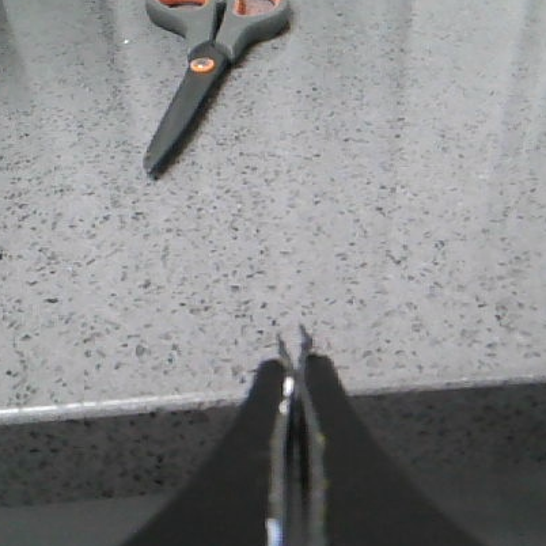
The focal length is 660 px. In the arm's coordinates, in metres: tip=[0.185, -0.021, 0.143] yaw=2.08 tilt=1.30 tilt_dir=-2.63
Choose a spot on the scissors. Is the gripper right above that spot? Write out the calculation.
Scissors: pixel (219, 22)
Going straight down, the gripper lands at: (305, 523)
Error right in the picture ~ -0.036 m
Error up in the picture ~ 0.268 m
Picture right, in the arm's axes = (cos(yaw), sin(yaw)) = (cos(2.08), sin(2.08)) = (-0.487, 0.873)
Picture up, in the arm's axes = (-sin(yaw), cos(yaw)) = (-0.873, -0.487)
Move = error right * picture right + error up * picture up = -0.036 * (-0.487, 0.873) + 0.268 * (-0.873, -0.487) = (-0.216, -0.162) m
Target = tip + move = (0.185, -0.021) + (-0.216, -0.162) = (-0.031, -0.183) m
Length of the move = sqrt((-0.216)**2 + (-0.162)**2) = 0.270 m
Lined up (within 0.02 m)? 0.270 >= 0.02, so no
